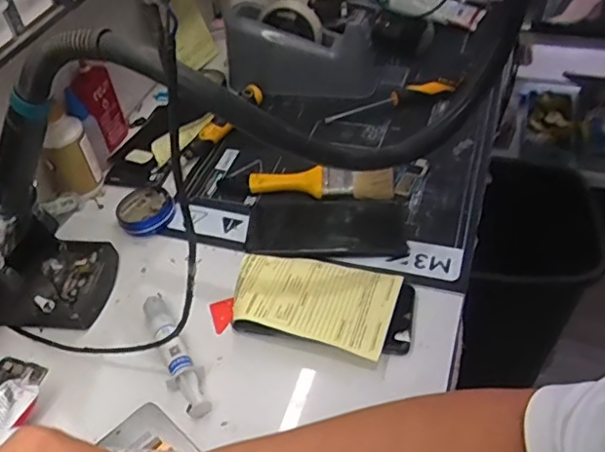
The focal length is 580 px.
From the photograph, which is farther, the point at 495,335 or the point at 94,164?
the point at 495,335

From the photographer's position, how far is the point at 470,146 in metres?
0.70

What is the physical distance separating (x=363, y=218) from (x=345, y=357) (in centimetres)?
17.1

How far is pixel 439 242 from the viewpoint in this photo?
583 millimetres

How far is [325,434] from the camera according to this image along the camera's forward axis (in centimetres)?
36.6

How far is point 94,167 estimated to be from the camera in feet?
2.21

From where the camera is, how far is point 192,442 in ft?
1.50

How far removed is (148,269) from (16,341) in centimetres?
14.2

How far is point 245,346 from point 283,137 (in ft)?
0.73

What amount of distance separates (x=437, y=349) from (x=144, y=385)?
0.26 metres

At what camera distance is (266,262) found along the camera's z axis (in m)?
0.55

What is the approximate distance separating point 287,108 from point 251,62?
0.09 meters

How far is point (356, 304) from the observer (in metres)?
0.52

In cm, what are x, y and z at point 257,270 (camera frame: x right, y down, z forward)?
(-4.3, 4.2, 54.4)

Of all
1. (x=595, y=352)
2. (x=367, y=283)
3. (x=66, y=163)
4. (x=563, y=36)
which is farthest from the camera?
(x=595, y=352)

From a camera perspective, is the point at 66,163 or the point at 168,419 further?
the point at 66,163

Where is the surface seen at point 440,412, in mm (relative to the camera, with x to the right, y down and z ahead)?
(92, 125, 384)

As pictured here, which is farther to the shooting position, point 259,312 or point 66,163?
point 66,163

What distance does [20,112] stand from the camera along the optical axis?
41.5 cm

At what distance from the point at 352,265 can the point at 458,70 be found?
0.42 m

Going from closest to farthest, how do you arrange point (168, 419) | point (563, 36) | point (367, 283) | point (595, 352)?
1. point (168, 419)
2. point (367, 283)
3. point (563, 36)
4. point (595, 352)

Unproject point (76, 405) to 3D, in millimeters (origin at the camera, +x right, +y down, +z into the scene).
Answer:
(-200, 160, 501)

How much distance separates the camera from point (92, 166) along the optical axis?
0.67m
